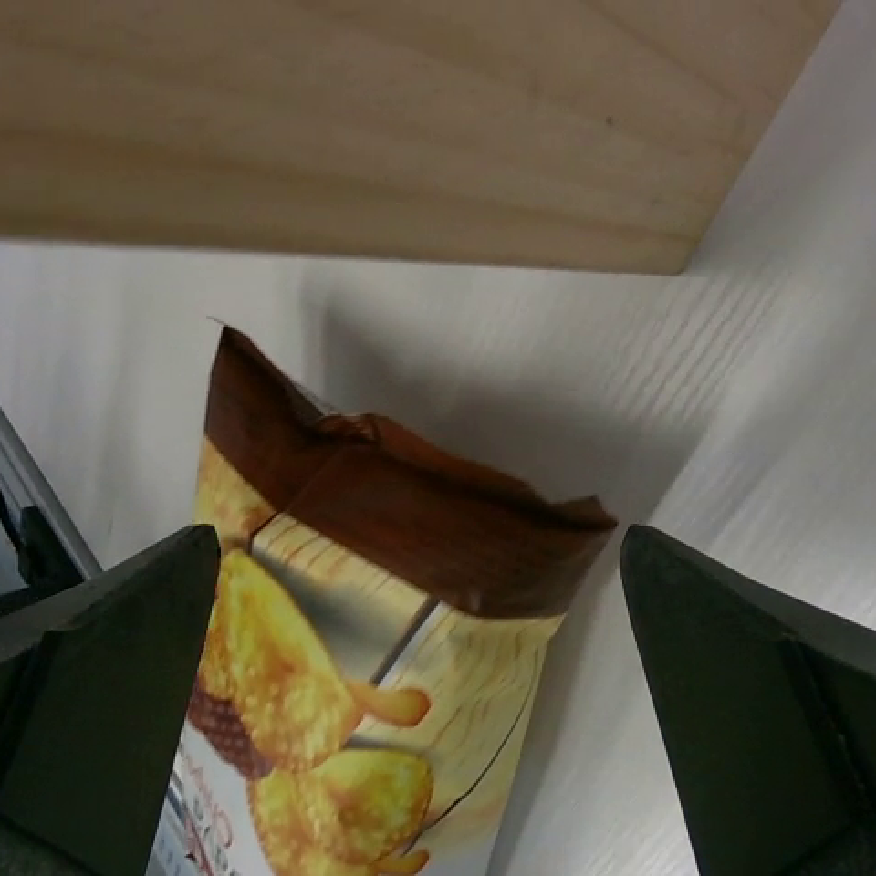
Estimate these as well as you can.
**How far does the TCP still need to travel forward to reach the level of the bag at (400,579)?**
13 millimeters or so.

